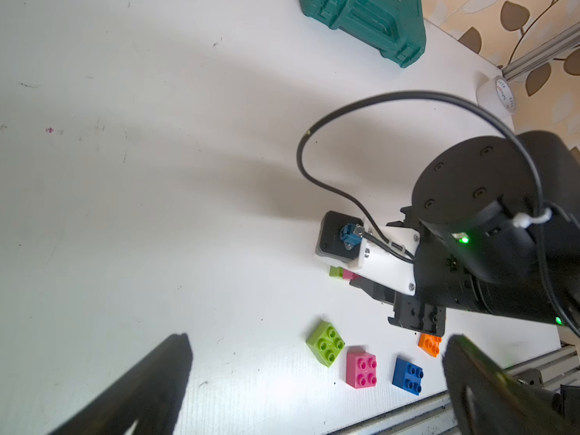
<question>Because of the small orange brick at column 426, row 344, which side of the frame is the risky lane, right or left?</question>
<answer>right</answer>
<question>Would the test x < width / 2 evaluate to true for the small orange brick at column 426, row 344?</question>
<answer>no</answer>
